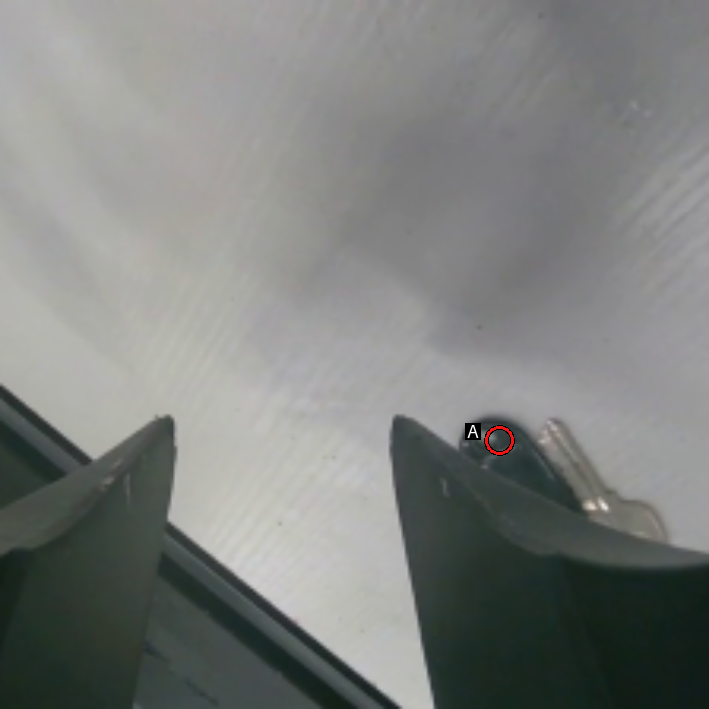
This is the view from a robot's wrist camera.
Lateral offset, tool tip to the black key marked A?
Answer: It comes to 65 millimetres to the right.
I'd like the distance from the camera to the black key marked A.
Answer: Looks like 173 millimetres.
